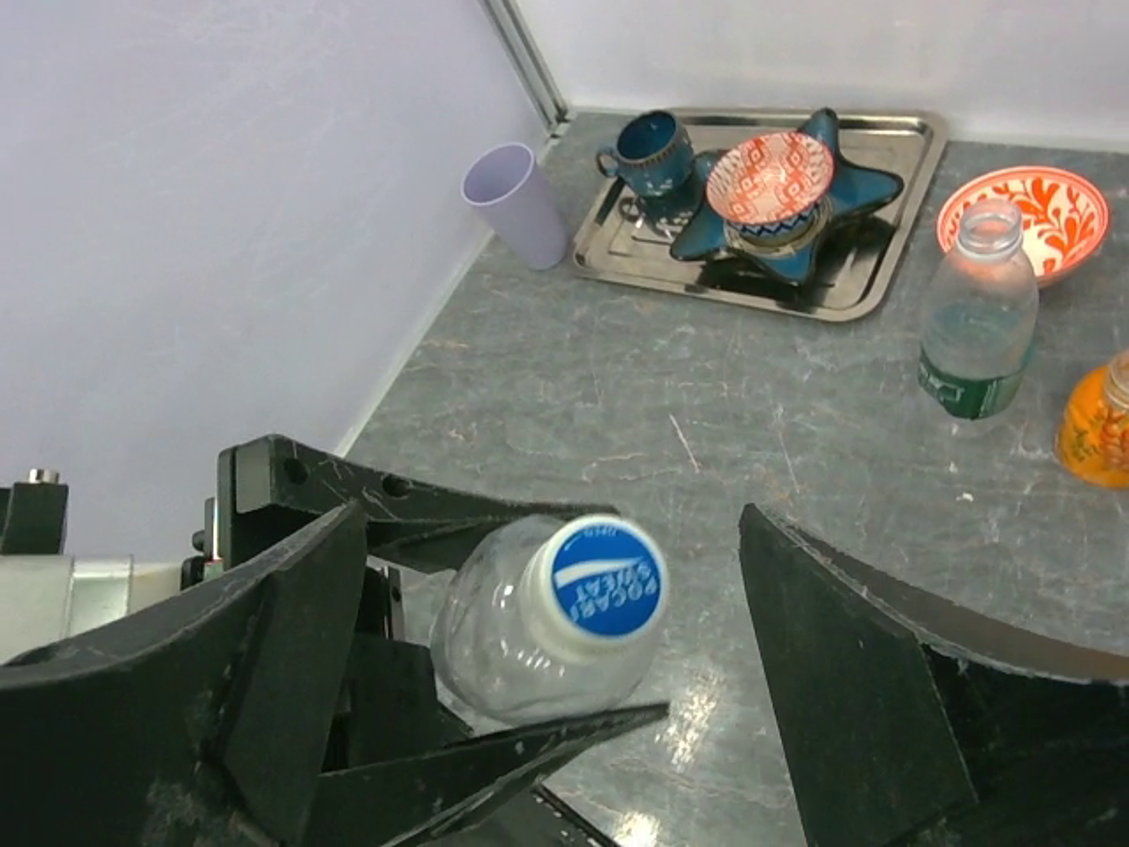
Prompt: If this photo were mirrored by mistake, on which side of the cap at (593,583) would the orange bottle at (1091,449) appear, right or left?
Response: Left

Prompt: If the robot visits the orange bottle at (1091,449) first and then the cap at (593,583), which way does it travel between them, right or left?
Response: Left

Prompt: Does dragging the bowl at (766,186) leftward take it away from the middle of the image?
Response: No

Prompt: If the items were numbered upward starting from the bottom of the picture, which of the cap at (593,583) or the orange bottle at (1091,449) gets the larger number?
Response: The orange bottle

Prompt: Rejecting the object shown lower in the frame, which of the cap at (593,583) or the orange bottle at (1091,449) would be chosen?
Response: The orange bottle

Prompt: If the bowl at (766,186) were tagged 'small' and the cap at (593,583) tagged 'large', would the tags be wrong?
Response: Yes

